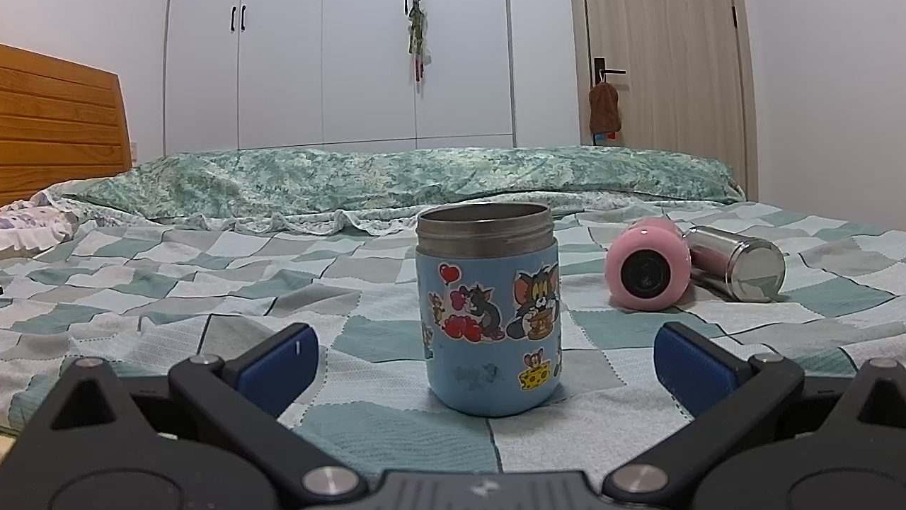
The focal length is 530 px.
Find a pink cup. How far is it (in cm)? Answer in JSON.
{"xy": [648, 266], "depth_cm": 46.8}
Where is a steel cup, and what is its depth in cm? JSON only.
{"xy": [738, 263], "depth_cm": 45.5}
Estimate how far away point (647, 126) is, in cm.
242.2
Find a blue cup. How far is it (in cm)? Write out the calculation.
Position in the image: (490, 309)
Endpoints: (420, 312), (560, 305)
Size in the image = √((560 − 420)² + (312 − 305)²) = 140 px
Actual size ≈ 7.8 cm
Distance from the camera = focal length × actual size / size in the image = 530 × 7.8 / 140 = 29.5 cm
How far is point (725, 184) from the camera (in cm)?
128.0
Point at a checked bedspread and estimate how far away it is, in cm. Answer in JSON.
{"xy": [136, 291], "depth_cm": 56.5}
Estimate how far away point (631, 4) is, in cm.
239.4
